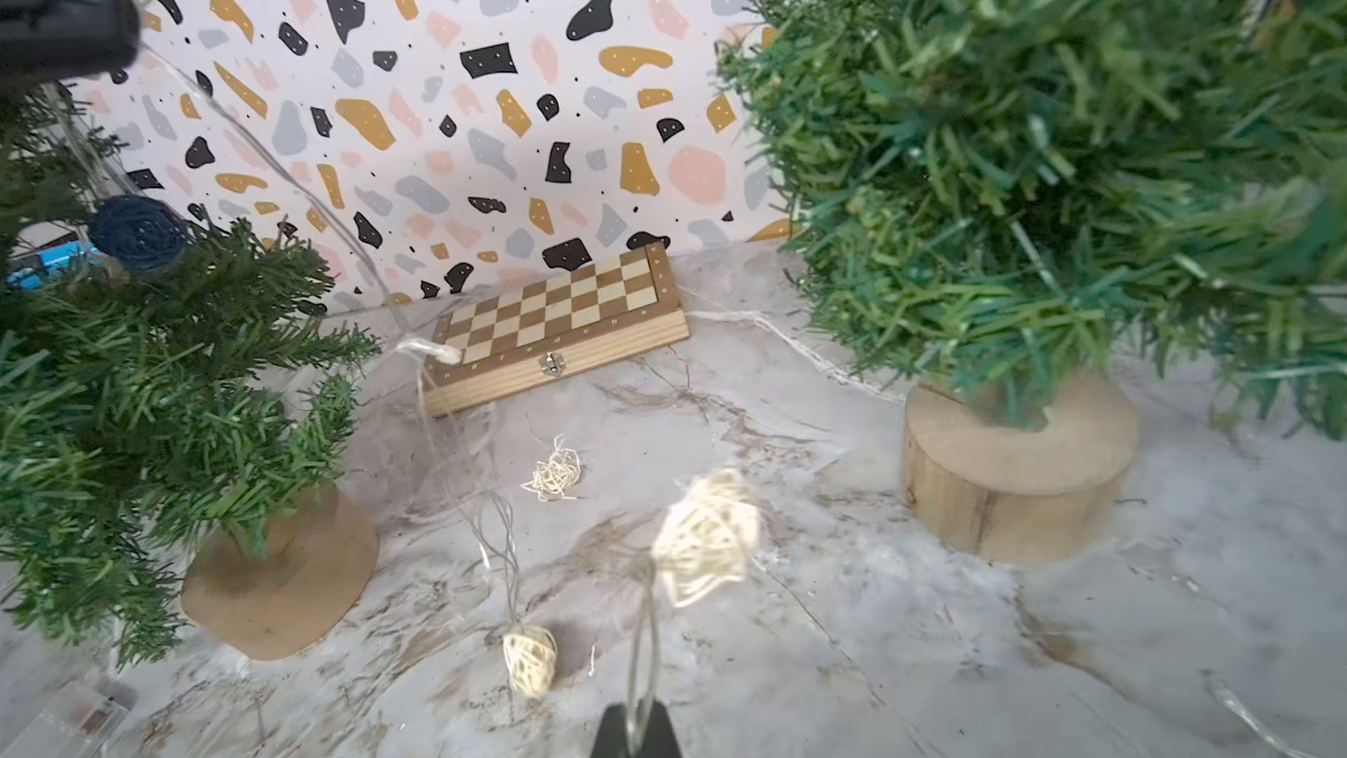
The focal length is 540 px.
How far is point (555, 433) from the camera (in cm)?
42.8
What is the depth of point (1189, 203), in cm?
13.7
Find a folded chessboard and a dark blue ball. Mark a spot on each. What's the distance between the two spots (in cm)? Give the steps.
Folded chessboard: pixel (558, 324), depth ≈ 47.9 cm
Dark blue ball: pixel (139, 231), depth ≈ 23.8 cm
Gap across the image ≈ 15.1 cm
Depth gap = 47.9 - 23.8 = 24.1 cm
Distance = √(gap across the image² + depth gap²) = √(15.1² + 24.1²) = 28.4 cm
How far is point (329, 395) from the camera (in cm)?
30.1
